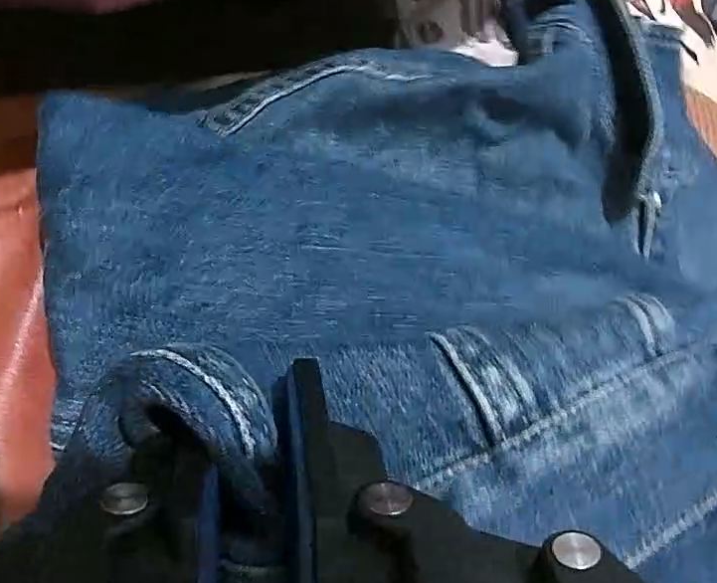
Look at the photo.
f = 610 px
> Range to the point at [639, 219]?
24.9 cm
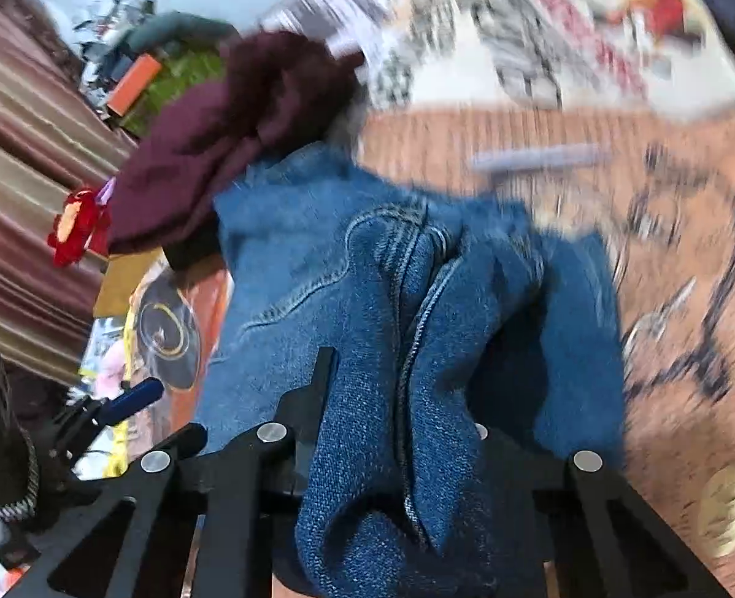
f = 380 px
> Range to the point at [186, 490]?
6.9 cm
